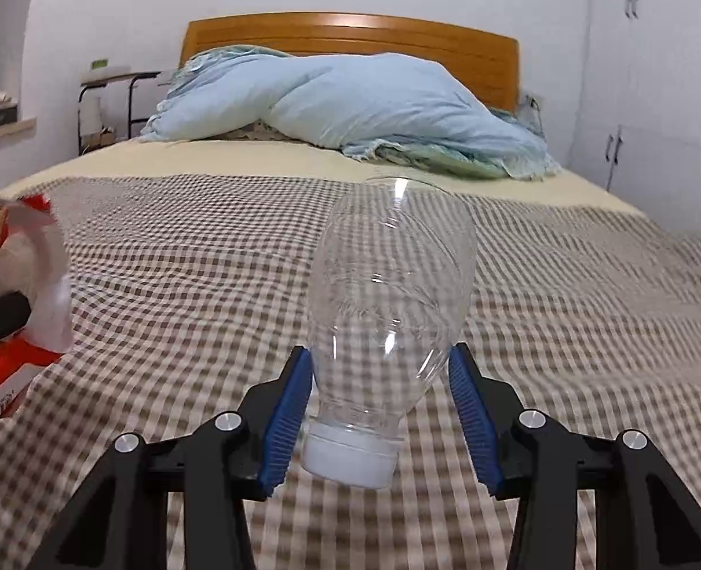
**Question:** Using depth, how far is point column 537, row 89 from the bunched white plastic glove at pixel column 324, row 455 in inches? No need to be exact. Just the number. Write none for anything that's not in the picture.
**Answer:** none

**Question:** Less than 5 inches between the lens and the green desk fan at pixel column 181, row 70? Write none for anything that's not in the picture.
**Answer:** none

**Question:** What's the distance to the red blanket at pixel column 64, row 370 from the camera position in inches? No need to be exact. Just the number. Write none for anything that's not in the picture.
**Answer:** none

